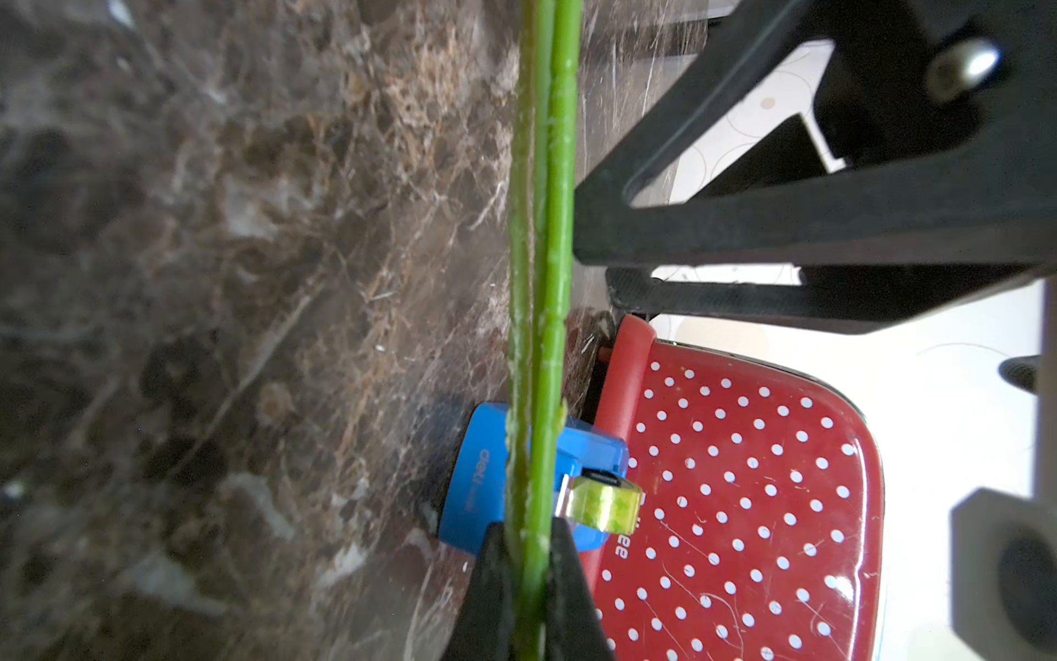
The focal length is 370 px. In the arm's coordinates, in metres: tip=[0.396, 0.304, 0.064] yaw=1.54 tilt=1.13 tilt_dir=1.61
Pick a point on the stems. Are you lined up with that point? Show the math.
Stems: at (550, 283)
Going straight down, the gripper lands at: (392, 476)
Gap right in the image: about 0.006 m
Gap up in the image: about 0.062 m
Image right, in the arm's axes = (cos(yaw), sin(yaw)) = (cos(1.54), sin(1.54)) = (0.031, 1.000)
Image up, in the arm's axes = (-sin(yaw), cos(yaw)) = (-1.000, 0.031)
Move = gap right * image right + gap up * image up = 0.006 * (0.031, 1.000) + 0.062 * (-1.000, 0.031) = (-0.062, 0.008) m
Target = tip + move = (0.396, 0.304) + (-0.062, 0.008) = (0.334, 0.312) m
Distance to move = sqrt((-0.062)^2 + 0.008^2) = 0.063 m
Lined up (within 0.02 m)? 0.063 >= 0.02, so no
